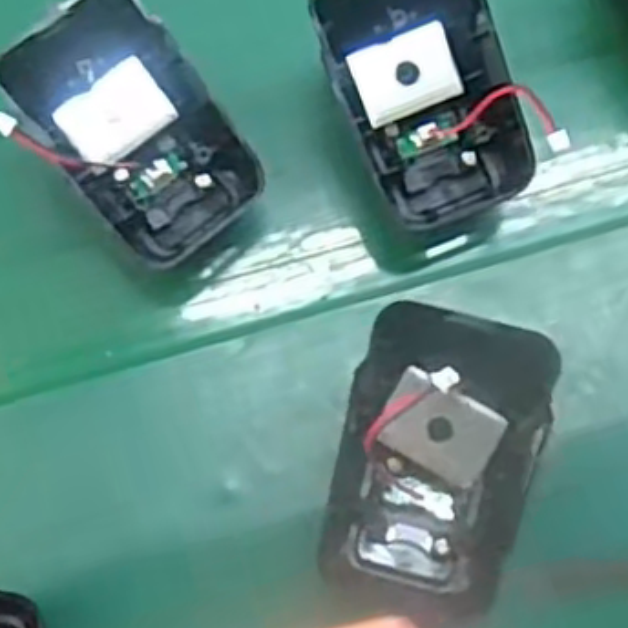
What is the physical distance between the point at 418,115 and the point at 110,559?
0.478ft

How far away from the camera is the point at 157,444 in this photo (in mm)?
288

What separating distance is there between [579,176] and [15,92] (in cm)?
15.7

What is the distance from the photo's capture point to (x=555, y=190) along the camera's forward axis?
31.3cm

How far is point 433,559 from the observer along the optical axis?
0.879ft

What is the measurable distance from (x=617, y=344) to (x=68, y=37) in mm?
164

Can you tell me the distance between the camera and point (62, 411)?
28.8 cm

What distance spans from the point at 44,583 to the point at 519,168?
0.166 meters

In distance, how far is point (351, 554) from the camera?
0.877ft

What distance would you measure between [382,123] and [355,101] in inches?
0.43

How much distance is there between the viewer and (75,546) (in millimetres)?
277

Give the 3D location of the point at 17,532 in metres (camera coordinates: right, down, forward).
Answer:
(-0.076, 0.056, 0.275)

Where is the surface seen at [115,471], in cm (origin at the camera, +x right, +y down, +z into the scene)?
(-5.2, 4.2, 28.5)

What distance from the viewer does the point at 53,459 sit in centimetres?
28.3

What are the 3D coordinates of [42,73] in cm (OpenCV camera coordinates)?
(-7.0, -6.2, 28.0)

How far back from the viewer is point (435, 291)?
294 millimetres

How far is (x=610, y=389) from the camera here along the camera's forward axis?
0.286 m

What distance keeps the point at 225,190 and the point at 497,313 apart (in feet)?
0.267
